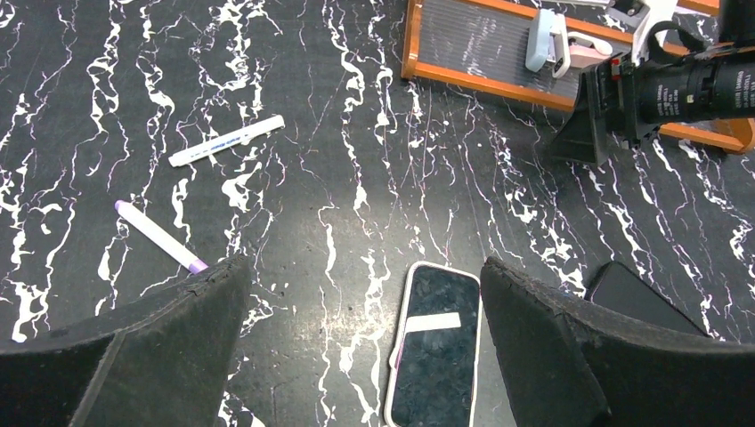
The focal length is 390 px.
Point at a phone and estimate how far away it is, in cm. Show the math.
Pixel: (434, 355)
Edges: (396, 343), (477, 350)
Apparent size = sqrt((477 - 396)**2 + (350 - 343)**2) = 81 px
True size ~ 7.7 cm
Distance from the camera = focal length * true size / apparent size = 390 * 7.7 / 81 = 37.1 cm
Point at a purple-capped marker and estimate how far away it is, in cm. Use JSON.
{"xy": [129, 213], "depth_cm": 35.0}
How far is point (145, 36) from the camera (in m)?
0.445
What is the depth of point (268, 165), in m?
0.403
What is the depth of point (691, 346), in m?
0.062
